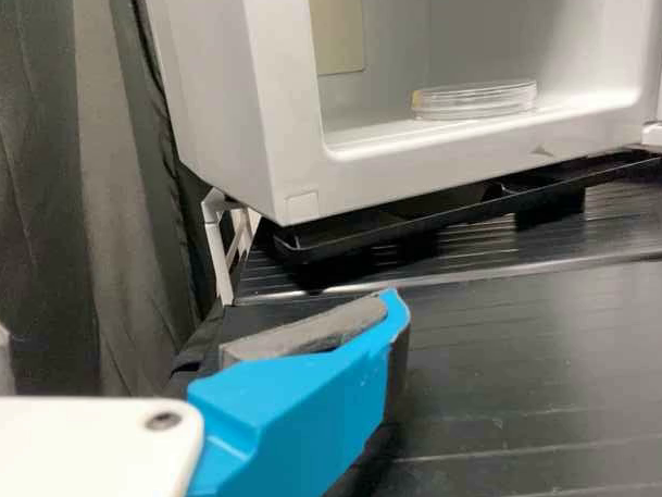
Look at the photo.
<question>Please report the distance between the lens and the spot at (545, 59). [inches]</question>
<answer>Roughly 17.1 inches</answer>
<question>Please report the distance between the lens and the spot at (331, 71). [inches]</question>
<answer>Roughly 21.2 inches</answer>
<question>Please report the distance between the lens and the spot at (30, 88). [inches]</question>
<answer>Roughly 24.1 inches</answer>
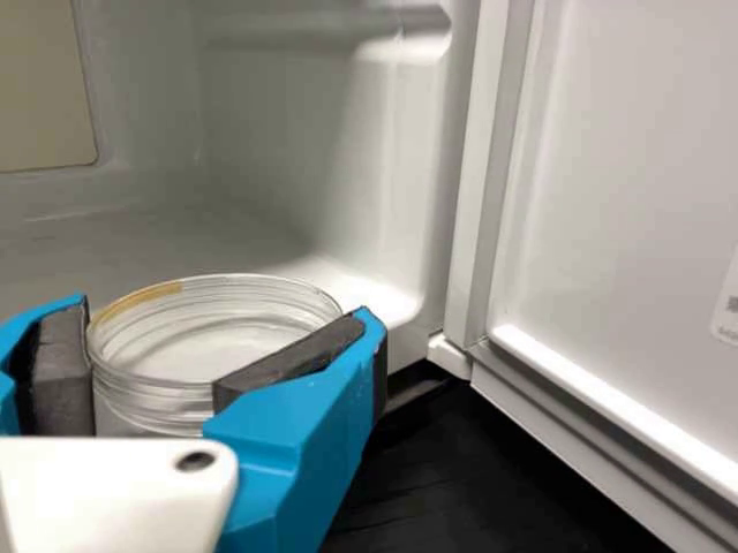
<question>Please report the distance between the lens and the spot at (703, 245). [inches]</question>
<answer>Roughly 6.1 inches</answer>
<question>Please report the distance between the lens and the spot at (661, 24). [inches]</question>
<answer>Roughly 6.1 inches</answer>
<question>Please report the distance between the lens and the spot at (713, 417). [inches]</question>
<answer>Roughly 6.3 inches</answer>
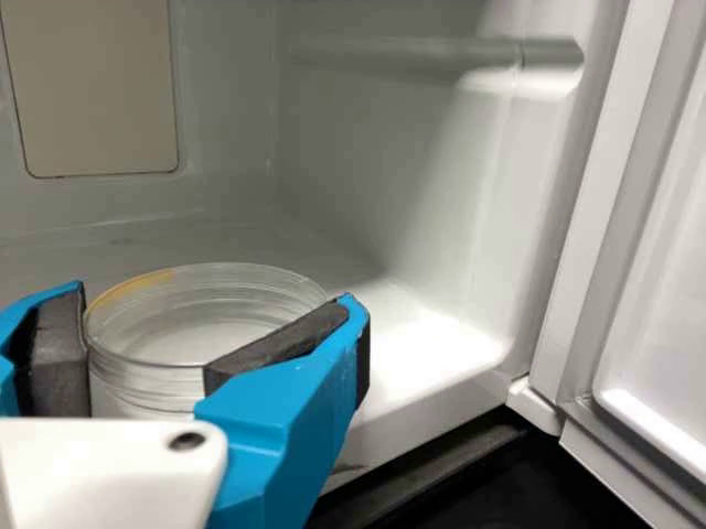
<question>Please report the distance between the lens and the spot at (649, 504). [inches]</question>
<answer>Roughly 7.8 inches</answer>
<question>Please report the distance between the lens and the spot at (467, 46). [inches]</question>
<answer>Roughly 9.3 inches</answer>
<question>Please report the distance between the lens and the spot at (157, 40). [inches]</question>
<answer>Roughly 13.8 inches</answer>
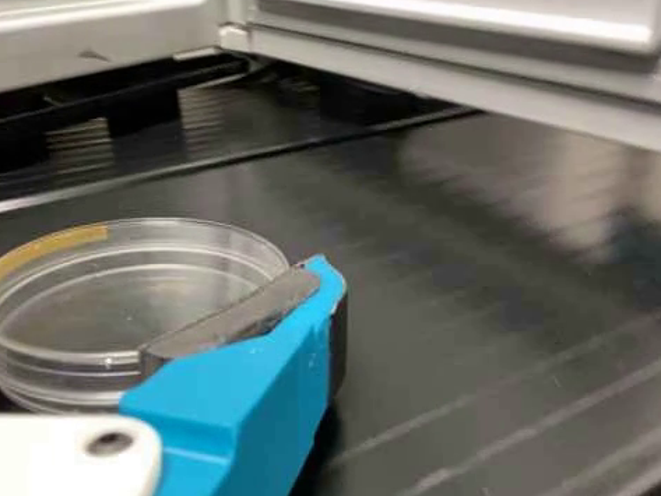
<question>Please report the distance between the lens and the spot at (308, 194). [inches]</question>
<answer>Roughly 12.0 inches</answer>
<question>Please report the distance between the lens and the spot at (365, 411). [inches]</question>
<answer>Roughly 6.9 inches</answer>
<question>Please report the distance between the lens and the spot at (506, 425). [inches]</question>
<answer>Roughly 6.8 inches</answer>
